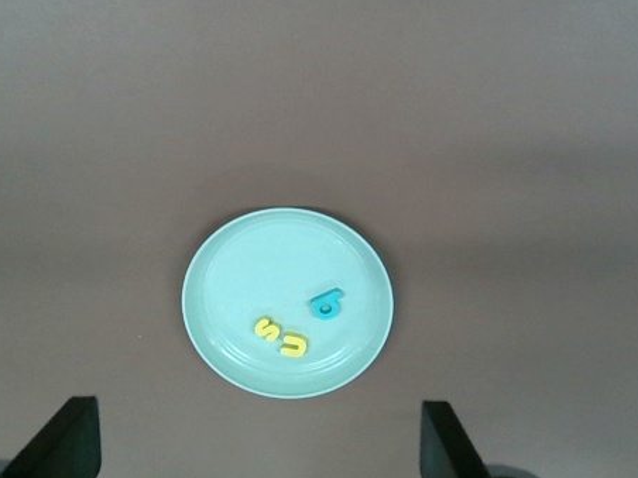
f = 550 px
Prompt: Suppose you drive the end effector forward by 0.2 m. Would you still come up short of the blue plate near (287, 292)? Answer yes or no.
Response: Yes

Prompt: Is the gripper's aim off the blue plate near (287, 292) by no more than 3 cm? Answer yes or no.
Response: No

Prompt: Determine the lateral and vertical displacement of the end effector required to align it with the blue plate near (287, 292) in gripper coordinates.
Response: Right by 0.001 m, down by 0.059 m

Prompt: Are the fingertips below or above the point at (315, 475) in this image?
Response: Above

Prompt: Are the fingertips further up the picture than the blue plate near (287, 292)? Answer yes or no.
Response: No

